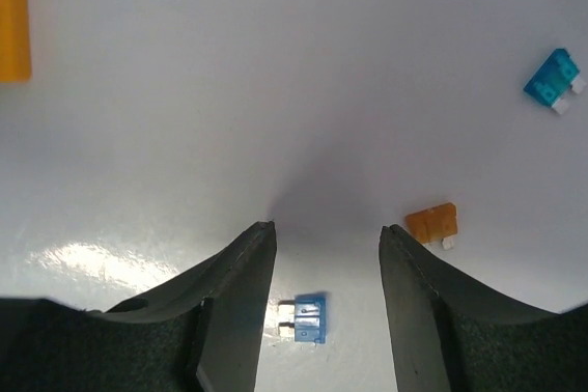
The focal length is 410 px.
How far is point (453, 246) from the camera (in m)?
0.167
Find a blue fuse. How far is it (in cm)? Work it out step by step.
Location: (556, 77)
Opposite edges: (540, 103), (574, 63)
Size in the image = sqrt((574 - 540)^2 + (103 - 63)^2) = 52 px
True size ≈ 1.9 cm
Depth = focal length * true size / size in the image = 410 * 1.9 / 52 = 15.0 cm
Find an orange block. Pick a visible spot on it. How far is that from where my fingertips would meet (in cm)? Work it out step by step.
Where the fingertips would meet: at (319, 232), depth ≈ 14.9 cm
Orange block: at (434, 224), depth ≈ 16.0 cm
Ahead = object depth - fingertip depth = 16.0 - 14.9 = 1.1 cm
Right of the fingertips ≈ 4.4 cm
Down from the fingertips ≈ -0.2 cm
Total distance = sqrt(ahead^2 + right^2 + down^2) = sqrt(1.1^2 + 4.4^2 + (-0.2)^2) = 4.5 cm
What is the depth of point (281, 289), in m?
0.162
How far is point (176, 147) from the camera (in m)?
0.144
